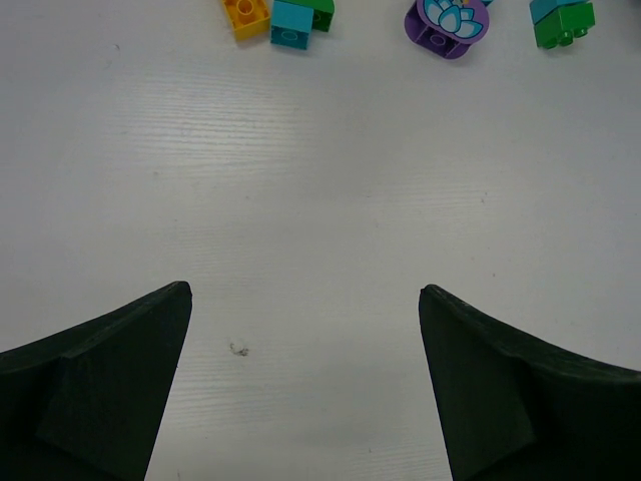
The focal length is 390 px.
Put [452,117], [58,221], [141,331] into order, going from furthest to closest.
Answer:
1. [452,117]
2. [58,221]
3. [141,331]

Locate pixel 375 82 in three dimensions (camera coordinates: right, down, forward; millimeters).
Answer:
(50, -141, 335)

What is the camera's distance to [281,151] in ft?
1.075

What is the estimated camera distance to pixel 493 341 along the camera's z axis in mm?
90

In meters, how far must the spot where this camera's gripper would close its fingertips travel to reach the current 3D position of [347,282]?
0.191

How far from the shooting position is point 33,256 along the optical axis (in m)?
0.307

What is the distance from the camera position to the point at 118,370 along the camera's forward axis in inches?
3.79

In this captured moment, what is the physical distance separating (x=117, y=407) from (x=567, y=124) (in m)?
0.412

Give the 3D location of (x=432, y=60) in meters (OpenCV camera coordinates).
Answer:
(0.101, -0.163, 0.340)

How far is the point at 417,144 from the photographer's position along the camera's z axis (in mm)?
341

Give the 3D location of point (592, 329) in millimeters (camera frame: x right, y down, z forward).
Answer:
(261, 78, 366)

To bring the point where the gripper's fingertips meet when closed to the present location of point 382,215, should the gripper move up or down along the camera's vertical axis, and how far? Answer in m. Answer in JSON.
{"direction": "up", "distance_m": 0.043}

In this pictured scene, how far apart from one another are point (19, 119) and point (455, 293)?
386mm

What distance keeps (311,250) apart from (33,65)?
26.3cm

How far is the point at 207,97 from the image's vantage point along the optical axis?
1.047 ft

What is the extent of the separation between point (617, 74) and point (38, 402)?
1.573ft

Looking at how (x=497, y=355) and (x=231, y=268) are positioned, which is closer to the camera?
(x=497, y=355)

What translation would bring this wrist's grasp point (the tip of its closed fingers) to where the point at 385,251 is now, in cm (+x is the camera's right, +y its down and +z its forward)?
(6.5, -1.3, 19.1)

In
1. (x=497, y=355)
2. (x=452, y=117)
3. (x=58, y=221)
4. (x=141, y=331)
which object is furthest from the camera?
(x=452, y=117)

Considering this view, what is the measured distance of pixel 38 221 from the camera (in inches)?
12.08

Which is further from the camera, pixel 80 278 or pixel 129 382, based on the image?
pixel 80 278

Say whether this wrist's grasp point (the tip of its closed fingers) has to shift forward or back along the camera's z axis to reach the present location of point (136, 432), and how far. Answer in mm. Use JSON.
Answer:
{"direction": "back", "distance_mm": 43}

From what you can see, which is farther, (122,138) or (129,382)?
(122,138)

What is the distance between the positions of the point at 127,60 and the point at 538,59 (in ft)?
1.169

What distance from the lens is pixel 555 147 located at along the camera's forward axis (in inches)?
14.01

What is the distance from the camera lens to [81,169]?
1.015 ft

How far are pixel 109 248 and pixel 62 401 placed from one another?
0.267 meters
